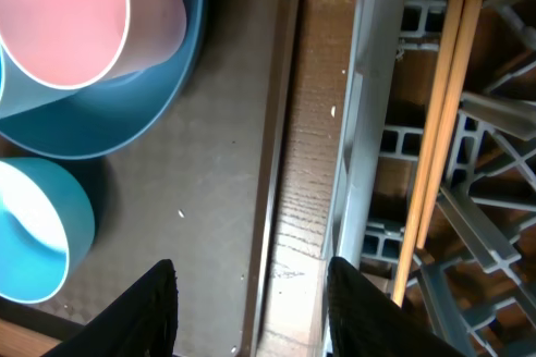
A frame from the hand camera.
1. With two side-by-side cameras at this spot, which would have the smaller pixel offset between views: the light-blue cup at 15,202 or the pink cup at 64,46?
The light-blue cup.
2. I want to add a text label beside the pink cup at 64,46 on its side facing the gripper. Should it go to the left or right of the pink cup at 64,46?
Right.
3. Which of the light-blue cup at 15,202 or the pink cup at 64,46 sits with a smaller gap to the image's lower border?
The light-blue cup.
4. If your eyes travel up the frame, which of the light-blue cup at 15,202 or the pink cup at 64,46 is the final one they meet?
The pink cup.
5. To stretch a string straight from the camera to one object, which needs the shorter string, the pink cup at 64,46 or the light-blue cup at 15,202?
The pink cup.
